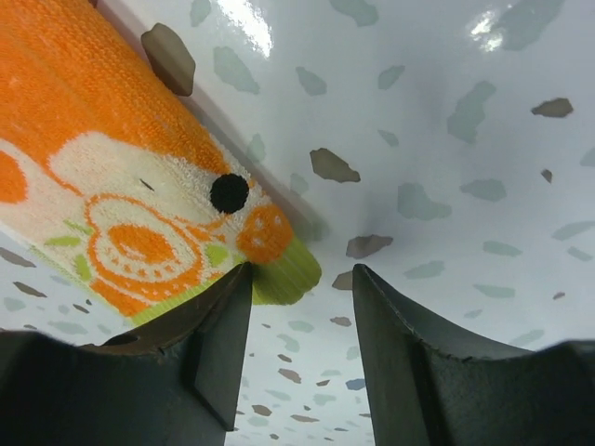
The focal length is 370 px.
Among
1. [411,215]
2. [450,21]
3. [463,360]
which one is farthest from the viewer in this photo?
[411,215]

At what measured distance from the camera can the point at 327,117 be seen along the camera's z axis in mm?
116

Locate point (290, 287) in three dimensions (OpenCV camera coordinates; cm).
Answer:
(-0.6, 2.6, 16.0)

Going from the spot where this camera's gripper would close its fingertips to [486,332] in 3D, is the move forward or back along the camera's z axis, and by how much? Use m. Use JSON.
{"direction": "forward", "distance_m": 0.029}

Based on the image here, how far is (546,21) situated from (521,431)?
3.80 inches

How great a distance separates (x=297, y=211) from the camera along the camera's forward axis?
0.145m

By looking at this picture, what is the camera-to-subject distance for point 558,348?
34 millimetres

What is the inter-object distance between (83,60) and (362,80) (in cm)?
8.3

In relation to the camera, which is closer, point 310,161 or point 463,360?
point 463,360

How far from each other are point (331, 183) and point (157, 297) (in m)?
0.112

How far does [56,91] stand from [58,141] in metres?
0.023

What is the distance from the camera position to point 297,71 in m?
0.108

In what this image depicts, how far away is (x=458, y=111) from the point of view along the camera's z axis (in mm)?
109

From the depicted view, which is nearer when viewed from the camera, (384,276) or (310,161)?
(310,161)

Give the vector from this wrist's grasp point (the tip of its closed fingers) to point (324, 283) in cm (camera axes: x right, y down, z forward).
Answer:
(1.1, 0.8, 2.3)

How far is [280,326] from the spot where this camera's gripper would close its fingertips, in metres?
0.066

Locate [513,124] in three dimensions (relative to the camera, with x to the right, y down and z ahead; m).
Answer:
(0.062, -0.031, 0.108)

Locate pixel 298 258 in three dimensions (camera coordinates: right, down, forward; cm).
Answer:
(-0.3, 1.3, 15.4)

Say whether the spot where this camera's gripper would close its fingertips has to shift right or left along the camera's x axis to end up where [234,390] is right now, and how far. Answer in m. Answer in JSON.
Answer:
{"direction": "left", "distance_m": 0.021}

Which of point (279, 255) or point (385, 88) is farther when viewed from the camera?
point (279, 255)

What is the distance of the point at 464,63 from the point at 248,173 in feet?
0.257

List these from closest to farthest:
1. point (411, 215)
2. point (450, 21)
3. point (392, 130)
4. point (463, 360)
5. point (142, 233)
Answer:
point (463, 360) → point (450, 21) → point (392, 130) → point (411, 215) → point (142, 233)

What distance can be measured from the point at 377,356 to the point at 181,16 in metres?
0.110

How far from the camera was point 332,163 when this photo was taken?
0.128 meters

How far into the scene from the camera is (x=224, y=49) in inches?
4.22

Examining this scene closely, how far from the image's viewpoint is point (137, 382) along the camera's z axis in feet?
0.165

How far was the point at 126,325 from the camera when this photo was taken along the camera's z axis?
0.757ft
